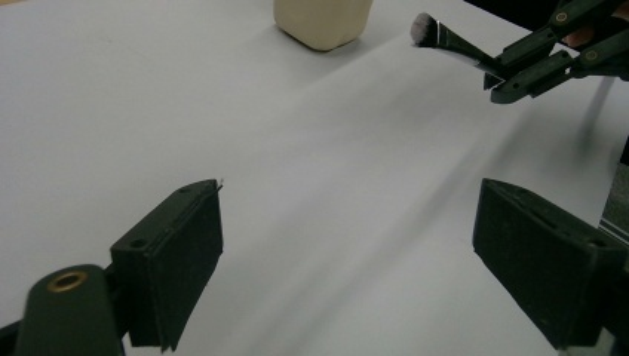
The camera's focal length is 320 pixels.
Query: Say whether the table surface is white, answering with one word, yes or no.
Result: Yes
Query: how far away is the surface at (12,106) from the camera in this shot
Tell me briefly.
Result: 22.7 cm or so.
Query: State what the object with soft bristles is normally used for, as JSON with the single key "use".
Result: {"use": "applying makeup"}
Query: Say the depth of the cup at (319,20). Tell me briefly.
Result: It's roughly 29.7 cm from the lens.
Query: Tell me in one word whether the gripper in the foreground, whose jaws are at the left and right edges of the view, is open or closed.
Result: Open
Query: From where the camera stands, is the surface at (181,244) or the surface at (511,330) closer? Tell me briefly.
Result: Pretty sure it's the surface at (181,244).
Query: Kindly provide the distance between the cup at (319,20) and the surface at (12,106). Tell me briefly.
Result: 24.9 cm
